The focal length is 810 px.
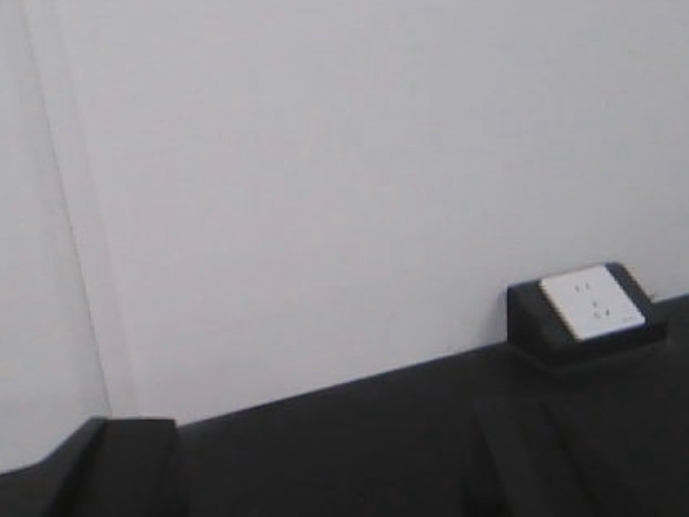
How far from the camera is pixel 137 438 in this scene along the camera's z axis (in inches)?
4.44

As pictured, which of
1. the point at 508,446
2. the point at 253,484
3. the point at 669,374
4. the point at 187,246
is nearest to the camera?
the point at 508,446

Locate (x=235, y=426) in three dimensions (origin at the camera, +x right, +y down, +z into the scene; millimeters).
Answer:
(-108, 168, 806)

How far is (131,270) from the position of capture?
752mm

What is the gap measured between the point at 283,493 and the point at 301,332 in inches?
7.44

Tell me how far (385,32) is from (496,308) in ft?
1.099

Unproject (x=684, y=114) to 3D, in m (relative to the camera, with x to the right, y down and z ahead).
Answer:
(0.386, -0.163, 0.943)

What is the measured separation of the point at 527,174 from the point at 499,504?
0.815 meters

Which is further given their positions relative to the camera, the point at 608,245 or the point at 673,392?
the point at 608,245

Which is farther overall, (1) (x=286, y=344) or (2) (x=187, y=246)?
(1) (x=286, y=344)

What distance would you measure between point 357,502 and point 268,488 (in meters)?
0.081

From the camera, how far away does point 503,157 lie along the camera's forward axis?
2.853 ft

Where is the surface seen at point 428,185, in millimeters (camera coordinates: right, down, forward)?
(87, -75, 846)

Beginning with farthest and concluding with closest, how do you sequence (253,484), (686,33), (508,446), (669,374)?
(686,33)
(669,374)
(253,484)
(508,446)

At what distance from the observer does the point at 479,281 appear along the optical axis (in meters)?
0.904

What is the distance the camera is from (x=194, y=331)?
79.4cm

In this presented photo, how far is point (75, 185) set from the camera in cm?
71.0

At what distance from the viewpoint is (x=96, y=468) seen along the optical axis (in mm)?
104

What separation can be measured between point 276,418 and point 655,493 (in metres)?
0.351

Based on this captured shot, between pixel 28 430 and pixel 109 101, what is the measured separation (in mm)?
318

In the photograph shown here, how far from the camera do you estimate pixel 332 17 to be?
2.486 ft

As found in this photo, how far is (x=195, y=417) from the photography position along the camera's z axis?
82.1cm

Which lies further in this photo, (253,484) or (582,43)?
(582,43)
